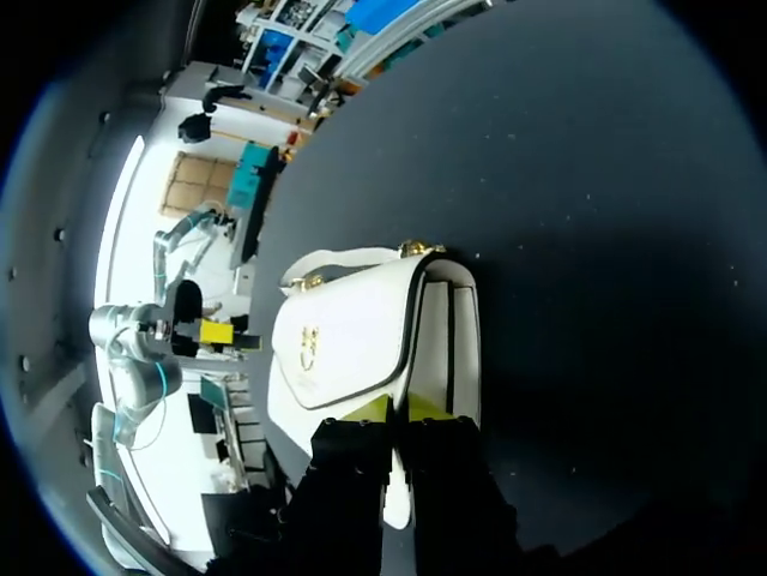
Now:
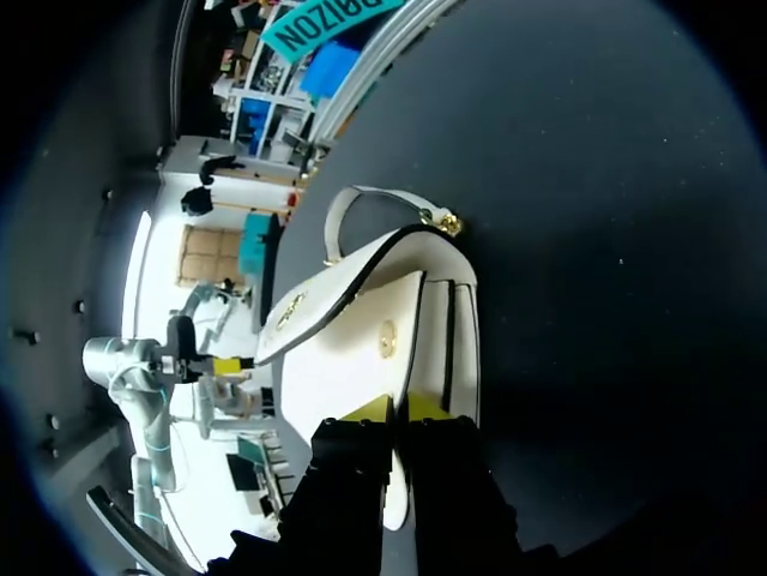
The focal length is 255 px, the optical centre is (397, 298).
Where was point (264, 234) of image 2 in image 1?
[260, 166]
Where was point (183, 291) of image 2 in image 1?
[166, 219]
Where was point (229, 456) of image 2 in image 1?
[190, 396]
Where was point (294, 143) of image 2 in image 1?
[309, 80]
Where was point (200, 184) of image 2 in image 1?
[202, 110]
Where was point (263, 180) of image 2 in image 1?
[267, 114]
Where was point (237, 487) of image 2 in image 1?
[195, 429]
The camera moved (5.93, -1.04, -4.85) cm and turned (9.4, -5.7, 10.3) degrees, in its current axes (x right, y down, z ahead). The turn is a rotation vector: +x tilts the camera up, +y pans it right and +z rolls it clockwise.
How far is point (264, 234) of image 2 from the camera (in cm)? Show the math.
In image 1: (260, 166)
Lens distortion: too large to triangulate
Depth by eye ~ 136.7 cm
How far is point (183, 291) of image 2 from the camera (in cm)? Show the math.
In image 1: (166, 219)
Lens distortion: too large to triangulate
Depth by eye ~ 233.0 cm
